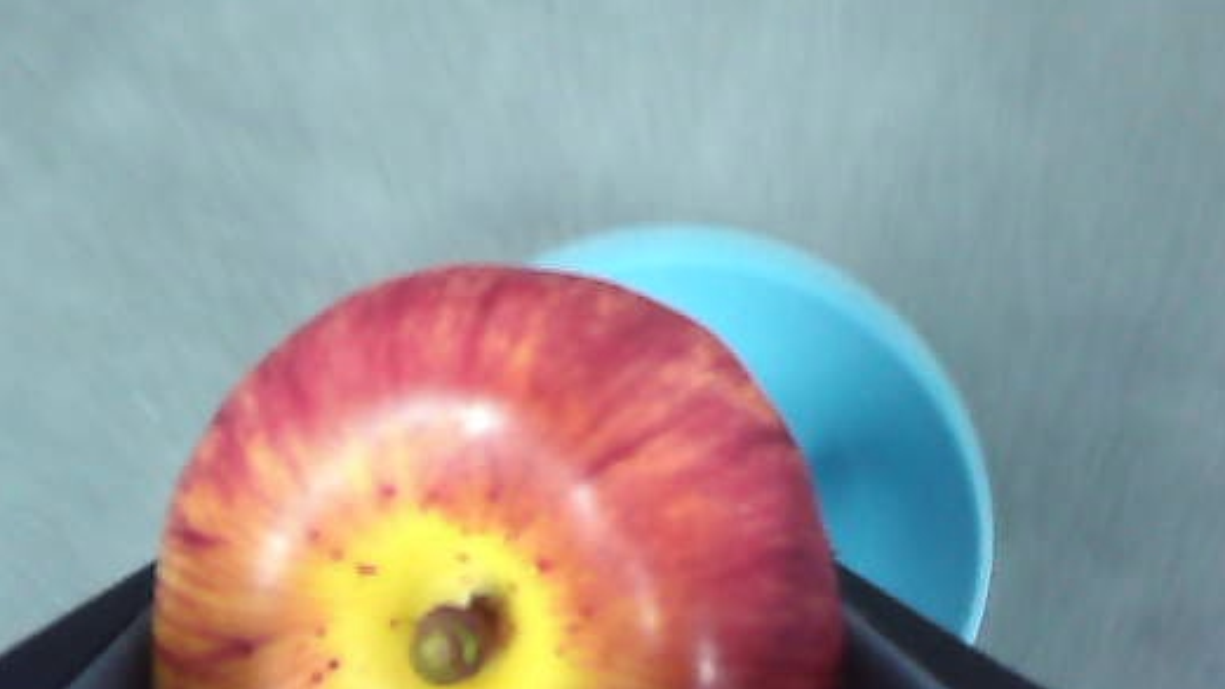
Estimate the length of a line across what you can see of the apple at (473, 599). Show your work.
Real size ≈ 6.4 cm
Opposite edges: (156, 599), (838, 599)
Apparent size = 838 - 156 = 682 px
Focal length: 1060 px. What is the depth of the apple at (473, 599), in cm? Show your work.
Depth = focal length · real size / apparent size = 1060 · 6.4 / 682 = 9.9 cm
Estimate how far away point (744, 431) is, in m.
0.097
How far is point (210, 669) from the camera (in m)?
0.096
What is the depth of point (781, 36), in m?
0.314
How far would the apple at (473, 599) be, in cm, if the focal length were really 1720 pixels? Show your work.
Depth = focal length · real size / apparent size = 1720 · 6.4 / 682 = 16.1 cm
